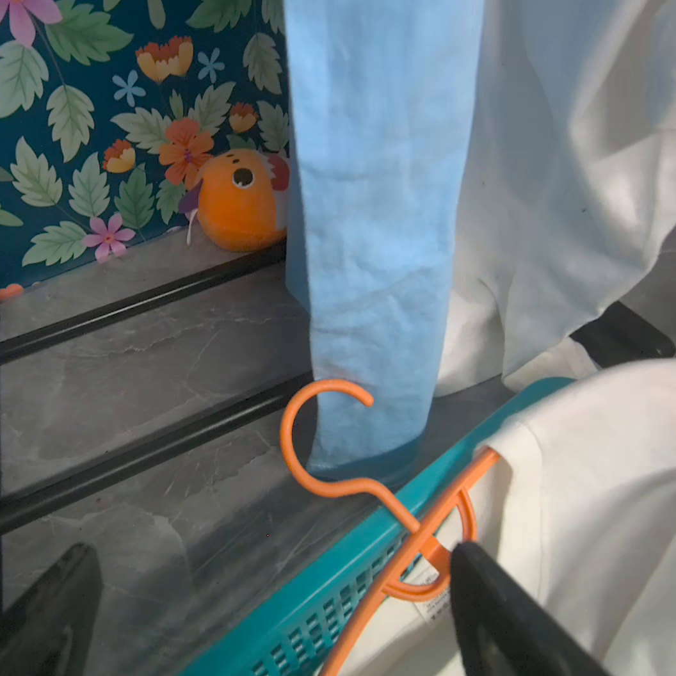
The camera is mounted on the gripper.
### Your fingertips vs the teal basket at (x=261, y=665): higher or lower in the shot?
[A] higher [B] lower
[A]

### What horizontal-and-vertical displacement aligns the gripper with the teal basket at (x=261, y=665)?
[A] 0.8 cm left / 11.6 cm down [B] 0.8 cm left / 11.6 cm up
[A]

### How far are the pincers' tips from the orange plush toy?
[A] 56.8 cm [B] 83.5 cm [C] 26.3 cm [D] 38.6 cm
[D]

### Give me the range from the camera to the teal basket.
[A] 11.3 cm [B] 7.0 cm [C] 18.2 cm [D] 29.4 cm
[C]

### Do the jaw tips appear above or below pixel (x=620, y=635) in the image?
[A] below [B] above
[B]

